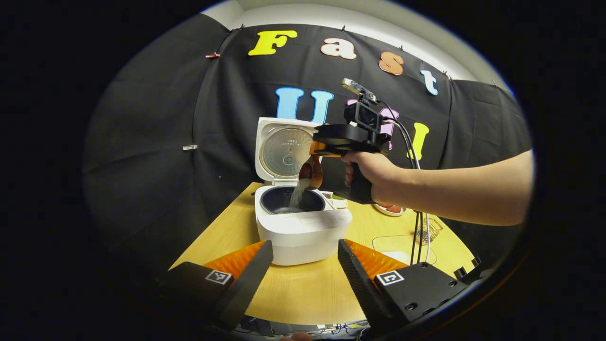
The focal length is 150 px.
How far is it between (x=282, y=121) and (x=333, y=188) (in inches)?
25.48

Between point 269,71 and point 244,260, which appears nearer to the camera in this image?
point 244,260

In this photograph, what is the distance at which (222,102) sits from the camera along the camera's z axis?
717 mm

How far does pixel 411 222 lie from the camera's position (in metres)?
0.608

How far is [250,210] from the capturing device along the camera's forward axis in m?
0.597

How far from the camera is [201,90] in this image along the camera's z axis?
0.638 meters

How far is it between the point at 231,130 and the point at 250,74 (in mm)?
410

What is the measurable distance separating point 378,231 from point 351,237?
13.8 cm

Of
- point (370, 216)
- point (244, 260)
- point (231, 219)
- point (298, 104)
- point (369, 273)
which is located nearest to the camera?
point (369, 273)

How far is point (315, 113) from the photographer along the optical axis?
787 millimetres

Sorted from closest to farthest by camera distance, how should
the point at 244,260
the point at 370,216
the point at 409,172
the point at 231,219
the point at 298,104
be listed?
the point at 244,260 → the point at 409,172 → the point at 231,219 → the point at 370,216 → the point at 298,104

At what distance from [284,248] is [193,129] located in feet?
2.969

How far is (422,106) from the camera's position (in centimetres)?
71.6

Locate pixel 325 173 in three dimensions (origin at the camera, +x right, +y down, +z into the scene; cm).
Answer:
(12.8, -0.2, 91.4)

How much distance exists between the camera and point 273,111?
0.771m

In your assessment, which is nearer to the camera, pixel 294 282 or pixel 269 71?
pixel 294 282

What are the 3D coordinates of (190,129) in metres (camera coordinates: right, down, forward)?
(-0.687, -0.304, 0.688)

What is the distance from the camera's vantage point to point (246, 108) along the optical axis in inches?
29.53

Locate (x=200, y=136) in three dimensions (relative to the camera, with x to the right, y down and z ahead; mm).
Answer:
(-643, -262, 752)

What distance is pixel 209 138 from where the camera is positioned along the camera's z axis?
78.0cm

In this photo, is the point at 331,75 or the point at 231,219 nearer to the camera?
the point at 231,219

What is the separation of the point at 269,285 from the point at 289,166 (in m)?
0.439

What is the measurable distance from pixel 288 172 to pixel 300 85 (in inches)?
22.91
